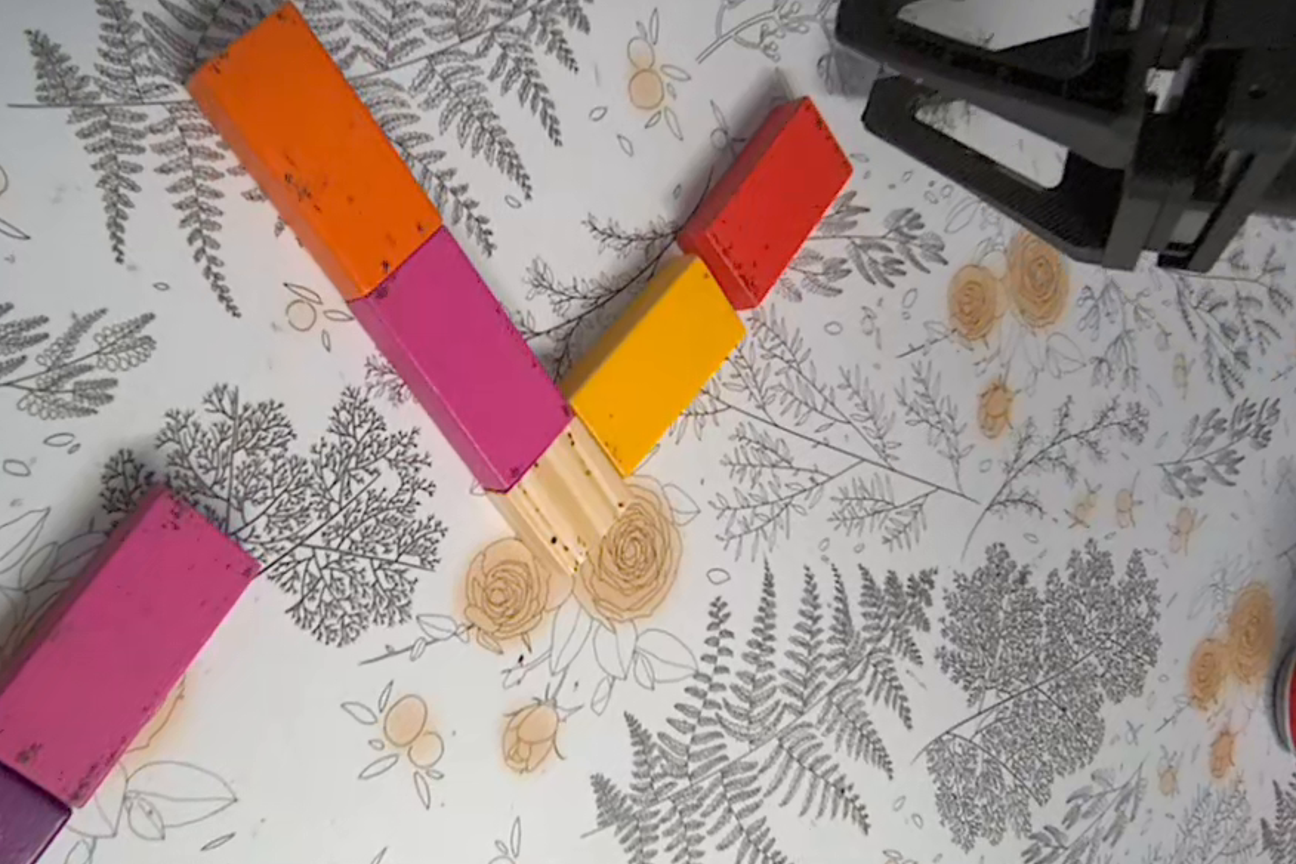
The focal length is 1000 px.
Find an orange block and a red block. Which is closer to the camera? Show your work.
Orange block: at (275, 93), depth ≈ 23.1 cm
Red block: at (768, 198), depth ≈ 30.6 cm
Depths: 23.1 < 30.6
Answer: orange block
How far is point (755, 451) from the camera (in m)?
0.323
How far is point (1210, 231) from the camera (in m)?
0.231
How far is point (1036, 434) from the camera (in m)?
0.394
